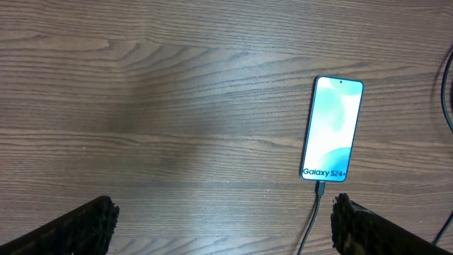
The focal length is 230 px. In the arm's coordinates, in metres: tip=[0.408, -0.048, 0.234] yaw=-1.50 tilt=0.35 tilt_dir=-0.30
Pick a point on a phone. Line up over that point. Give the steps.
Phone: at (337, 92)
Where the gripper would land: (204, 130)
Gap right in the image: about 0.193 m
Gap up in the image: about 0.055 m
Image right, in the arm's axes = (cos(yaw), sin(yaw)) = (cos(-1.50), sin(-1.50)) = (0.071, -0.997)
Image up, in the arm's axes = (-sin(yaw), cos(yaw)) = (0.997, 0.071)
Move = gap right * image right + gap up * image up = 0.193 * (0.071, -0.997) + 0.055 * (0.997, 0.071) = (0.069, -0.189) m
Goal = tip + move = (0.408, -0.048) + (0.069, -0.189) = (0.477, -0.237) m
Length of the move = sqrt(0.069^2 + (-0.189)^2) = 0.201 m
Already lined up (within 0.02 m)? 0.201 >= 0.02, so no
